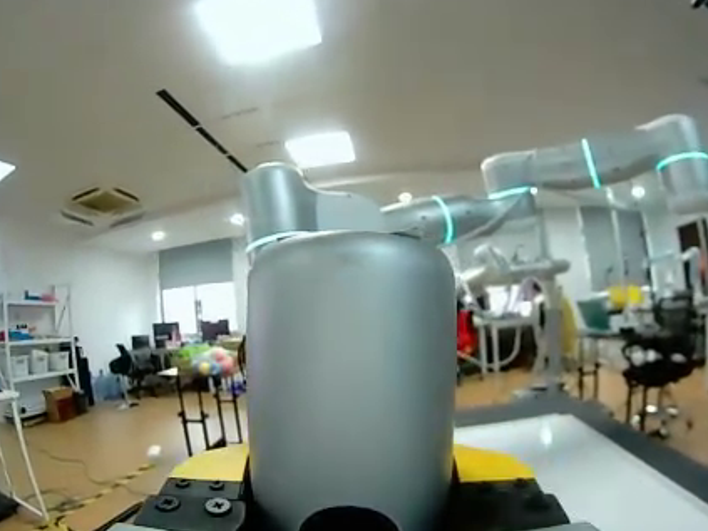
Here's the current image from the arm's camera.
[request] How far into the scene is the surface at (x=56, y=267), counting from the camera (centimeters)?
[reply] approximately 364.6 cm
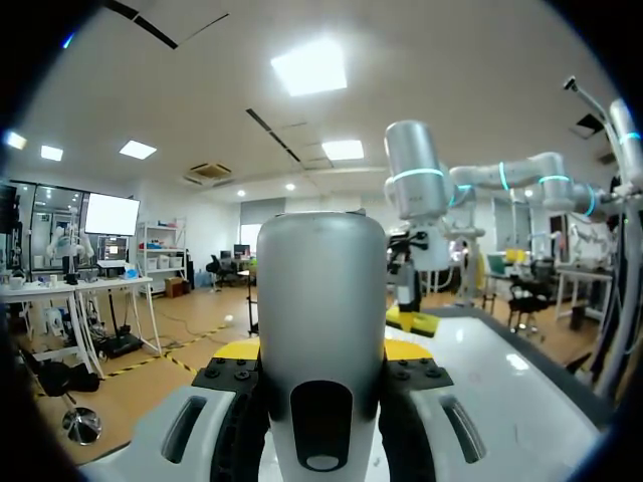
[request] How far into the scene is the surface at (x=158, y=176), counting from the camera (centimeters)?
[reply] approximately 337.0 cm
